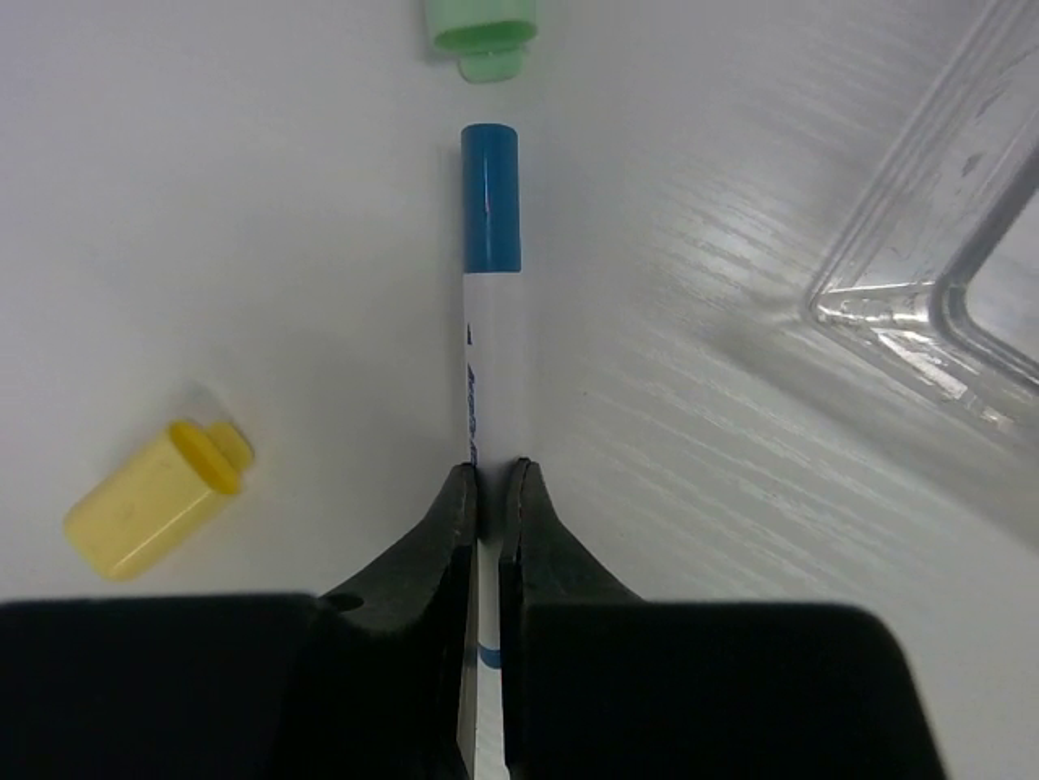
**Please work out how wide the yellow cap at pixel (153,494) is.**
2.3 cm

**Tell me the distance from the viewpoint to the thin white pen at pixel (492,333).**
13.5 cm

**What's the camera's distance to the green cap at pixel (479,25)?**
13.4 cm

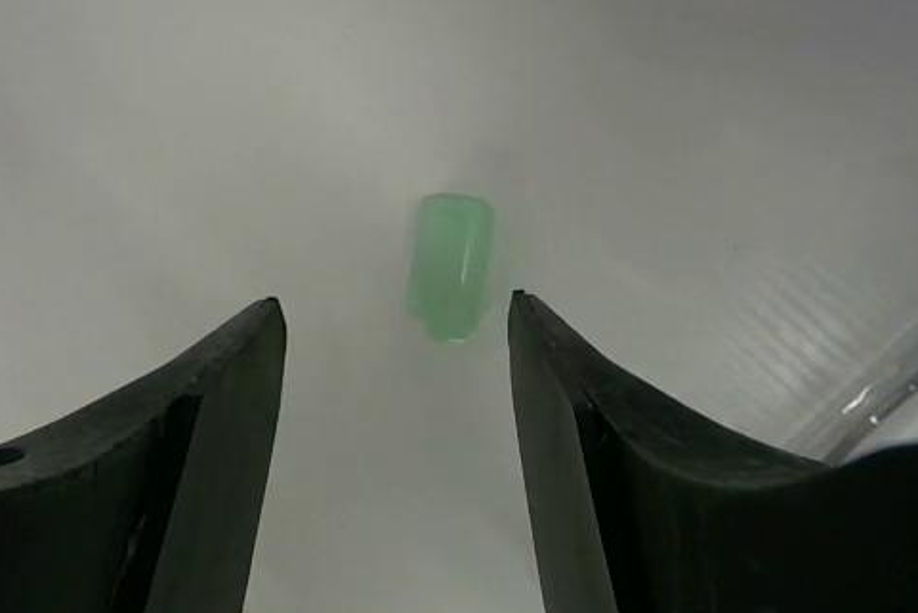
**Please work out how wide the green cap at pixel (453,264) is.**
2.6 cm

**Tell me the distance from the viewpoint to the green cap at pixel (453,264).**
24.1 cm

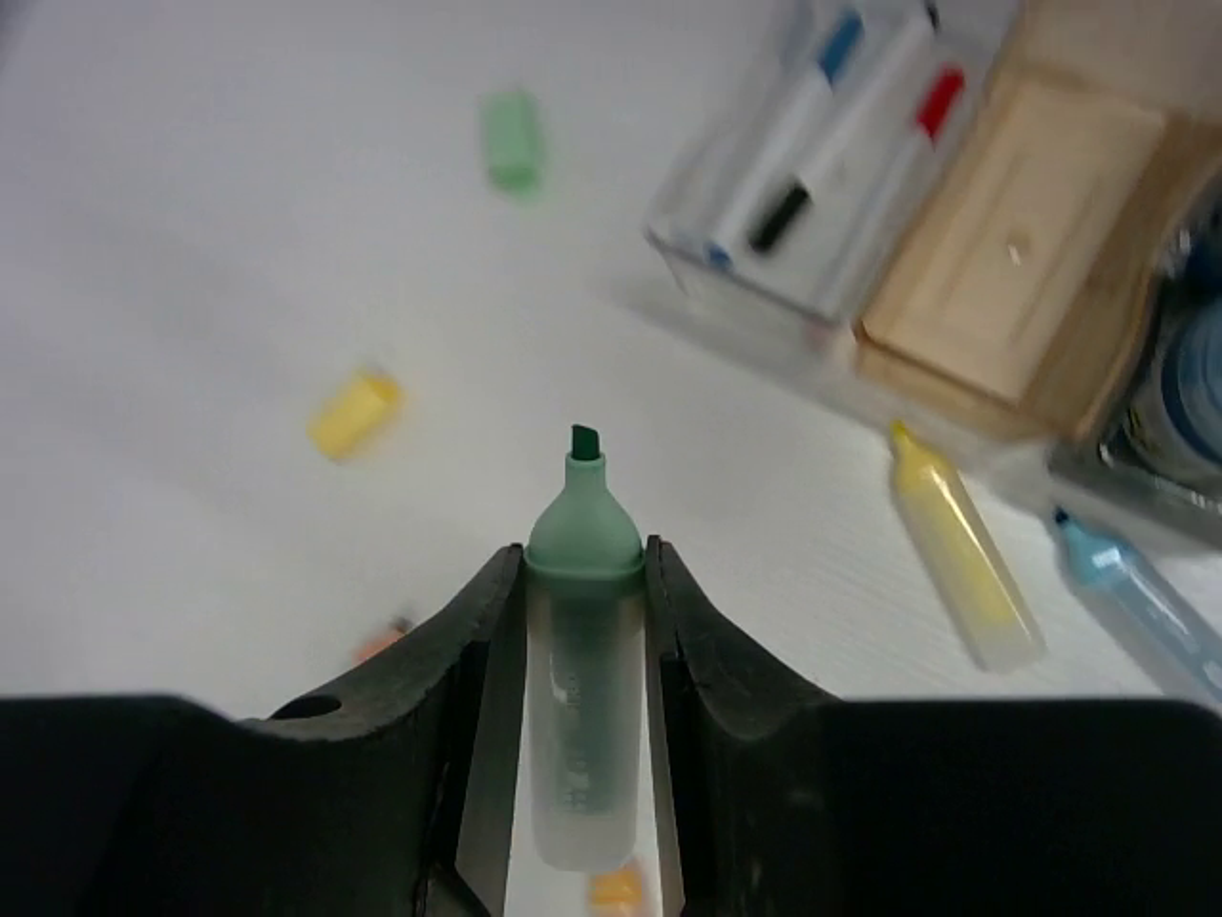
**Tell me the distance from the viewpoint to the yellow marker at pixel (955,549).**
30.0 cm

